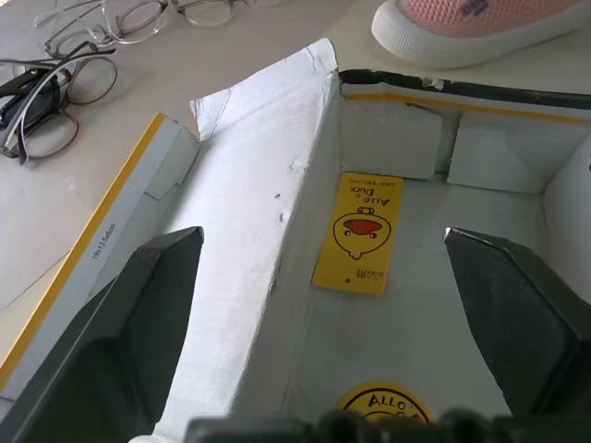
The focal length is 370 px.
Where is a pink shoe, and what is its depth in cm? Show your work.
Position in the image: (429, 32)
Edge pixels: (373, 33), (564, 33)
Apparent size = 564 - 373 = 191 px
Actual size: about 13.7 cm
Distance = focal length * actual size / apparent size = 370 * 13.7 / 191 = 26.5 cm
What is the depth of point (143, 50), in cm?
34.5
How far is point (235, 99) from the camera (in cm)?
23.6
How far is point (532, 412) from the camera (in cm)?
6.6
